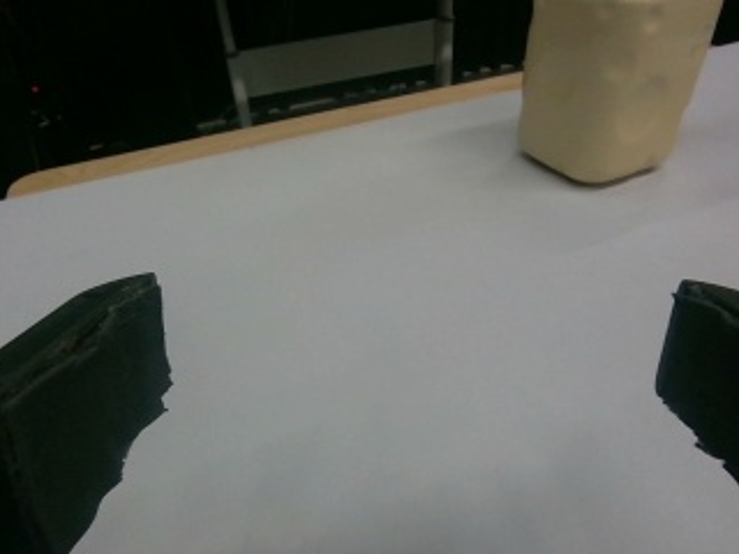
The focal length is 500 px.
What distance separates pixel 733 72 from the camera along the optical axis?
0.482 m

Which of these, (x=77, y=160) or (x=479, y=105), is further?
(x=77, y=160)

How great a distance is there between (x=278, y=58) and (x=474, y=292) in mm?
1614

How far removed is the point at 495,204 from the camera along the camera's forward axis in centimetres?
31.8

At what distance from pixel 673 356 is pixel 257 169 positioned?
0.335 meters

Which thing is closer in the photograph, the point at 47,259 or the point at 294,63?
the point at 47,259

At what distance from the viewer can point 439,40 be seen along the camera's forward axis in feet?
5.734

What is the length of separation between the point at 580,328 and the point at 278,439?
142mm

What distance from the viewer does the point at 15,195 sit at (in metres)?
0.418

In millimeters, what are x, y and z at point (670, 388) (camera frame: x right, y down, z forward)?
(53, 20, 89)

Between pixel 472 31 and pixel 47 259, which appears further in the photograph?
pixel 472 31

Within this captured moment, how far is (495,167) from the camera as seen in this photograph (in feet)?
1.172

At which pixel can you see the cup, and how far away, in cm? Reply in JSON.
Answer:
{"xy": [615, 79], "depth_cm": 28.0}

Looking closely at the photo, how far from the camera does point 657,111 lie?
302mm

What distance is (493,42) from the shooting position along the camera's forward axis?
1.960 m

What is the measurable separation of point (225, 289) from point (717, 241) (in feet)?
0.882

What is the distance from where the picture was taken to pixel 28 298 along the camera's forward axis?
0.878 feet

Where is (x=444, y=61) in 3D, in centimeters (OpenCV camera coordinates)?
(26.6, -76.5, 177.5)
